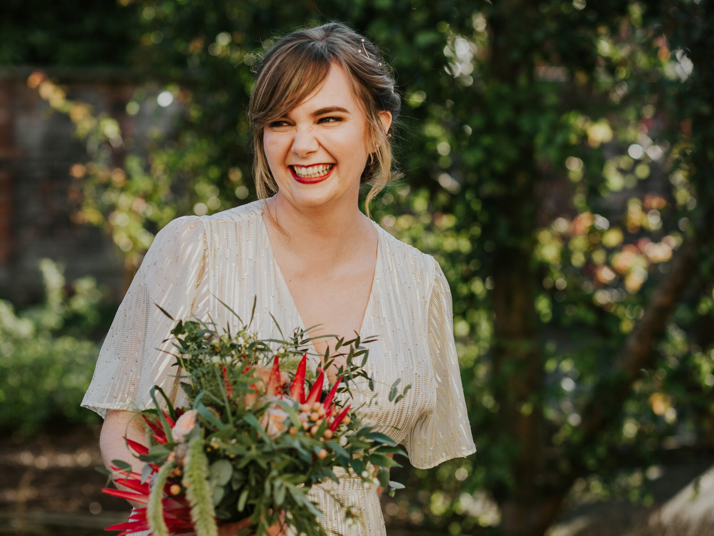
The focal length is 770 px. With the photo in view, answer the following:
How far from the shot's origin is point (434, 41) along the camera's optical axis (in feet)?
10.8

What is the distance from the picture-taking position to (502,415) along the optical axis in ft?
13.4

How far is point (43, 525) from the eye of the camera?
453cm

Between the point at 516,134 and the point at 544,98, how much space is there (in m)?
0.21

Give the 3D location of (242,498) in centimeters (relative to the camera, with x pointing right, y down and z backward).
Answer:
(-19, 37, -125)

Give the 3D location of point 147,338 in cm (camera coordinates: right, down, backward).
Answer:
(-46, 16, -170)

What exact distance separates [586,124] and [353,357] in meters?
2.81

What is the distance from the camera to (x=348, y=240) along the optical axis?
2.02 metres

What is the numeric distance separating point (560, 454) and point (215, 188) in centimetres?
235

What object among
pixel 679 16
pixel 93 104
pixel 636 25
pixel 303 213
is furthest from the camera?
pixel 93 104

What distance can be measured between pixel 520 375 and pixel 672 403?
29.8 inches

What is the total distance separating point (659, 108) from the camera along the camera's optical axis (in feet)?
11.7

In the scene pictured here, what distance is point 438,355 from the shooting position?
2.10 m

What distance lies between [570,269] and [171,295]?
2810 millimetres

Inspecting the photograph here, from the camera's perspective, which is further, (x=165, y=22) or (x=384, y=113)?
(x=165, y=22)

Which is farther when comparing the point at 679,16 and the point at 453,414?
the point at 679,16

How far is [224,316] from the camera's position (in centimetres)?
177

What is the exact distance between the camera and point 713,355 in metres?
3.80

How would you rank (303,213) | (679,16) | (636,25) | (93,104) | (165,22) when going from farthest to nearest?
(93,104) → (165,22) → (636,25) → (679,16) → (303,213)

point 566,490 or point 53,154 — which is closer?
point 566,490

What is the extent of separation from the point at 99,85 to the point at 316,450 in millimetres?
9700

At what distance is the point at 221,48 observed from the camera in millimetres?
4042

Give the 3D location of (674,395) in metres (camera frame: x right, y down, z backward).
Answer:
(1.56, 0.63, -3.83)
